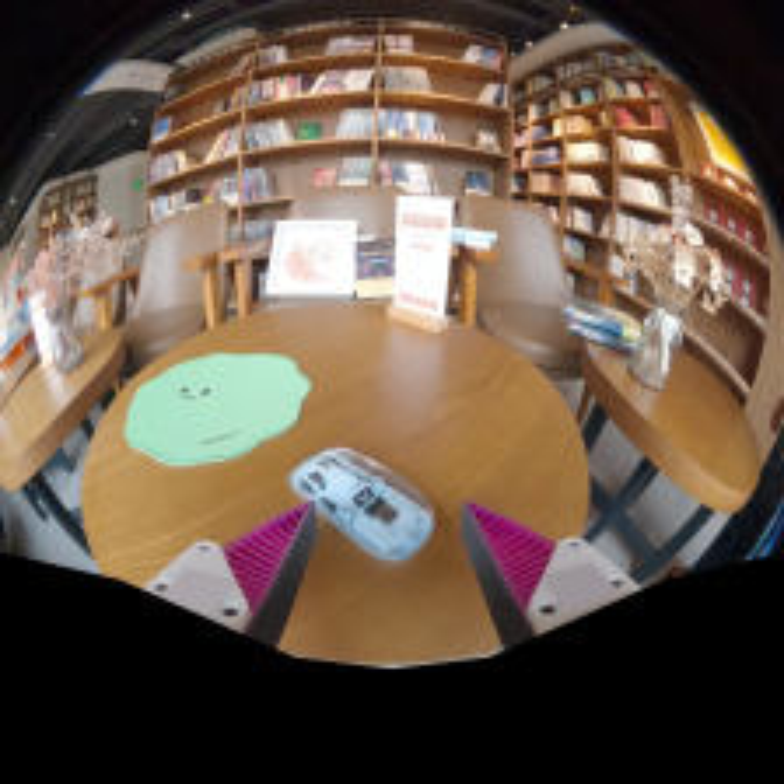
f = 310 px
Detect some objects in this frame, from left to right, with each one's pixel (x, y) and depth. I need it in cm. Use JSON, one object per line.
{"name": "brown leather chair", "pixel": [169, 306], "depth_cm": 97.0}
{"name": "green mouse pad", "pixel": [215, 407], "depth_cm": 30.2}
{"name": "framed picture", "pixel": [309, 257], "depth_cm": 95.4}
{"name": "book", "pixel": [323, 176], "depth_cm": 171.1}
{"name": "book", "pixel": [355, 169], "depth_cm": 151.0}
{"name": "book", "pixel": [376, 260], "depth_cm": 96.8}
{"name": "transparent computer mouse", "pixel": [379, 509], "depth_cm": 20.4}
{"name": "white sign stand", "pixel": [425, 229], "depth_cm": 43.8}
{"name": "book", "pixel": [474, 180], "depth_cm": 166.7}
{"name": "brown leather chair", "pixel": [519, 299], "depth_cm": 108.0}

